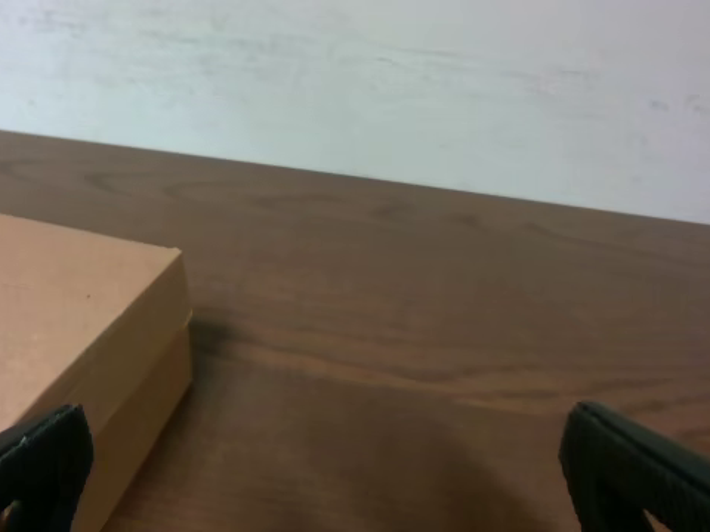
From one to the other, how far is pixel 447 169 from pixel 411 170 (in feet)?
0.140

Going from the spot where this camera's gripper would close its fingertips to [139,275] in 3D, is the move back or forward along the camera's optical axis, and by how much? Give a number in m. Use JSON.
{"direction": "forward", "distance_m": 0.124}

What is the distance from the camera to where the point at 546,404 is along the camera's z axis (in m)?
0.328

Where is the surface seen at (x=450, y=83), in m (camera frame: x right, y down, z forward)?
(0.105, -0.203, 0.541)

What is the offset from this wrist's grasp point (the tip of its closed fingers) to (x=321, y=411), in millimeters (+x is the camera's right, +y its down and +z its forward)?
(-13, 55, 201)

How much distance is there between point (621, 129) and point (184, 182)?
0.499 m

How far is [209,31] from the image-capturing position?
0.518 m

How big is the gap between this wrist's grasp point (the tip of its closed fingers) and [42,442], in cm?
4.8

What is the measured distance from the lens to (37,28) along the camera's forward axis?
1.743 ft

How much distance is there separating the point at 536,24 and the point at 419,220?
0.234 metres

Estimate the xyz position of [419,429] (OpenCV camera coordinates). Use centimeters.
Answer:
(3.9, 9.9, 29.6)

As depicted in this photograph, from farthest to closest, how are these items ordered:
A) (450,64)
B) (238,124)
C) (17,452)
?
(238,124)
(450,64)
(17,452)

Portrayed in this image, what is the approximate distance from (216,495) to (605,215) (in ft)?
1.813

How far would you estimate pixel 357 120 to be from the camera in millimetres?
563

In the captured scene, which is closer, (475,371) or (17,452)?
(17,452)

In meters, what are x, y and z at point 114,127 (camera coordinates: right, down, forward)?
(-0.308, -0.178, 0.590)

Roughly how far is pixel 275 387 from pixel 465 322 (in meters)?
0.165

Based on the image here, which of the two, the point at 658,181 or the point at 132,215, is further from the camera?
the point at 658,181

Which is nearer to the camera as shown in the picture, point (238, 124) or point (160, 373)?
point (160, 373)

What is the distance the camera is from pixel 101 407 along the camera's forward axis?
19.1cm

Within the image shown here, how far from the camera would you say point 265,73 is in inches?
21.19

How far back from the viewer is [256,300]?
14.87 inches

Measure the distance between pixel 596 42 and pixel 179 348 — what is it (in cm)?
51.3

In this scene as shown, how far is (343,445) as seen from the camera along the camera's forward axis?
10.92 inches

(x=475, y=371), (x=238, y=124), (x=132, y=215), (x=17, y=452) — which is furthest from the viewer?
(x=238, y=124)

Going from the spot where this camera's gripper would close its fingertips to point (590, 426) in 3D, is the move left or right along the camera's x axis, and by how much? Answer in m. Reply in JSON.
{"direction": "right", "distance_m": 0.052}

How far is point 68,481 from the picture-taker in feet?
0.259
